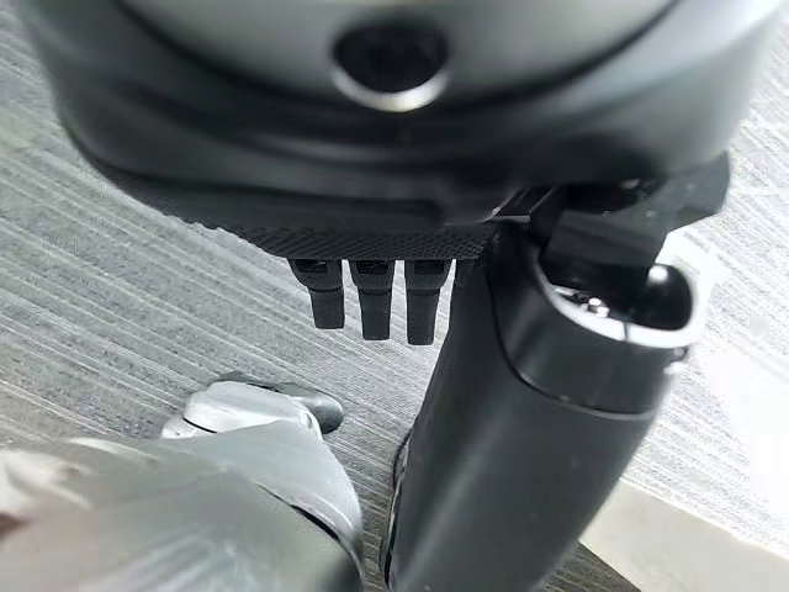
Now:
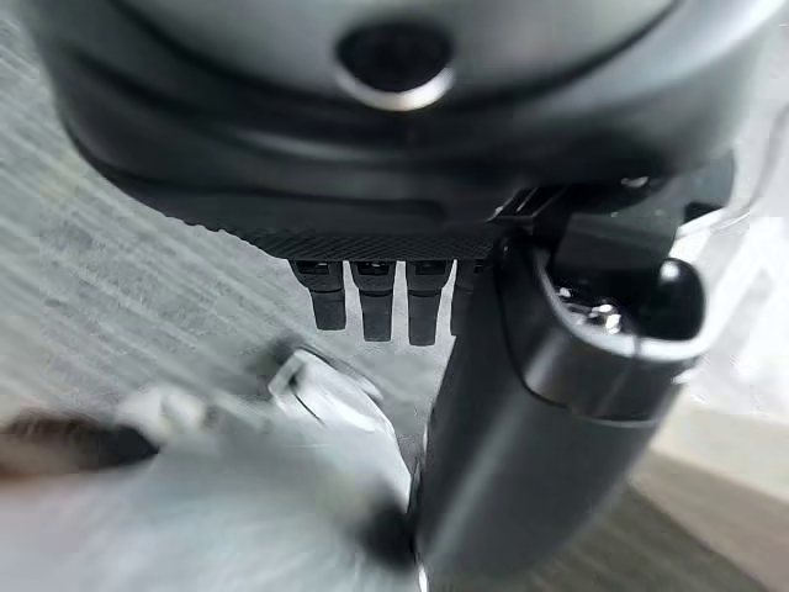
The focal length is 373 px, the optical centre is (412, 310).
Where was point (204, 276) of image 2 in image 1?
[148, 382]
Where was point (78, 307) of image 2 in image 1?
[15, 426]
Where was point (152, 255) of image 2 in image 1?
[91, 365]
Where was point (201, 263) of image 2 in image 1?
[145, 368]
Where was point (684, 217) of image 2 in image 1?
on the gripper
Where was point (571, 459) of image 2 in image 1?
on the gripper
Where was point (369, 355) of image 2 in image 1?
[331, 450]
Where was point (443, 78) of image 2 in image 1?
moved
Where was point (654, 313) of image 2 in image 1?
on the gripper
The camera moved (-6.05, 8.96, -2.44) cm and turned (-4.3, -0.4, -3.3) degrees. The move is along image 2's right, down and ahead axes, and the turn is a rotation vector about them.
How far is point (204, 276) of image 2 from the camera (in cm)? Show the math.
Match in image 1: (148, 382)
Lens distortion: small
With the camera's turn undone = (148, 382) rotated by (4.3, 0.4, 3.3) degrees = (152, 338)
Parallax in y = 338 - 276 = 62 px
Pixels from centre = 338 - 310 = 28 px
Depth = (focal length · move down - pixels from centre · move ahead) / parallax = (373 · 8.96 - 28 · (-2.44)) / 62 = (3342.08 - (-68.32)) / 62 = 3410.4 / 62 = 55.0 cm
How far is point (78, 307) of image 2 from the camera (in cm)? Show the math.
Match in image 1: (15, 426)
Lens distortion: small
With the camera's turn undone = (15, 426) rotated by (4.3, 0.4, 3.3) degrees = (22, 373)
Parallax in y = 373 - 307 = 66 px
Pixels from centre = 373 - 310 = 63 px
Depth = (focal length · move down - pixels from centre · move ahead) / parallax = (373 · 8.96 - 63 · (-2.44)) / 66 = (3342.08 - (-153.72)) / 66 = 3495.8 / 66 = 53.0 cm
